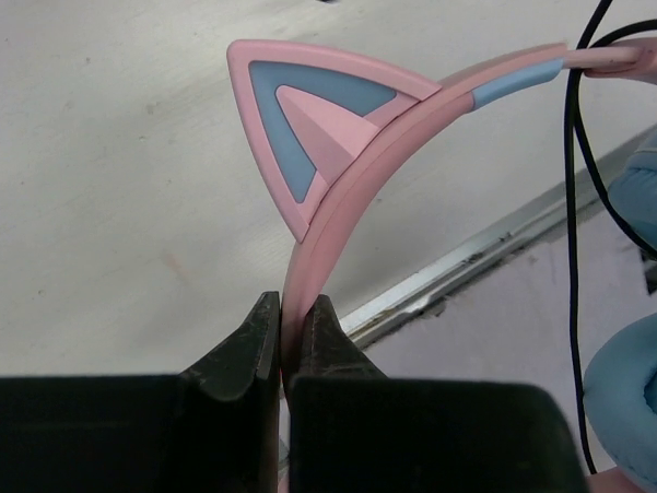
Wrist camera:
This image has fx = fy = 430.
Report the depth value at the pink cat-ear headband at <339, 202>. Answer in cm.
11.0

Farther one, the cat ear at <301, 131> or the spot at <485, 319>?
spot at <485, 319>

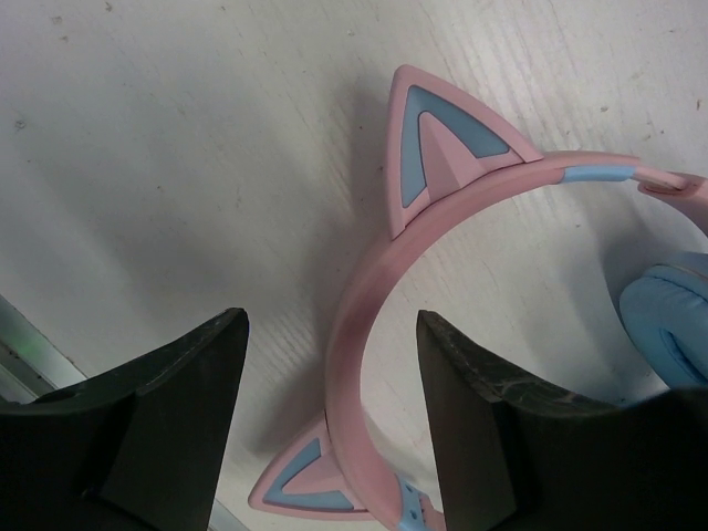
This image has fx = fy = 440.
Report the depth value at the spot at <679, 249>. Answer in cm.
19.7

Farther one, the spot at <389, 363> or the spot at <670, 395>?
spot at <389, 363>

